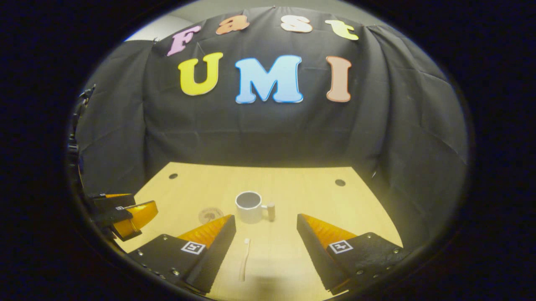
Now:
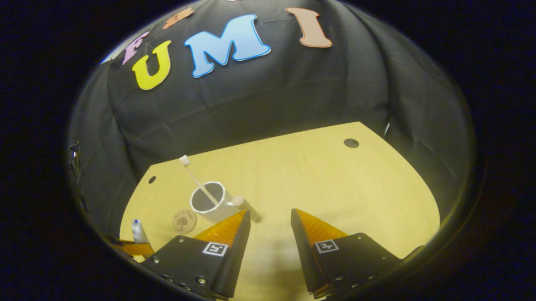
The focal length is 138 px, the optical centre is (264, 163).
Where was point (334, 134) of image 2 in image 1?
[329, 174]
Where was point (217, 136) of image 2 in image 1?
[239, 155]
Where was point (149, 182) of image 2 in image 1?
[169, 177]
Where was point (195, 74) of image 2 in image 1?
[237, 99]
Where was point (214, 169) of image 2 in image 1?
[236, 182]
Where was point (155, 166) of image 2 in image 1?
[176, 164]
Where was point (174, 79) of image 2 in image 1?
[217, 95]
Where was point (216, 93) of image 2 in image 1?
[251, 122]
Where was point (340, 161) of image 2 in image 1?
[328, 193]
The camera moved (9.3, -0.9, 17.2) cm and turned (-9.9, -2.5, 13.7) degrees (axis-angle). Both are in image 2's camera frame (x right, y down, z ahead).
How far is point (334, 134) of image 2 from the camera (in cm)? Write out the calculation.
Same point in image 1: (329, 174)
Lens distortion: too large to triangulate
Estimated depth ≈ 46.8 cm
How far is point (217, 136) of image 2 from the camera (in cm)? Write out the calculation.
Same point in image 1: (239, 155)
Lens distortion: too large to triangulate
Estimated depth ≈ 64.9 cm
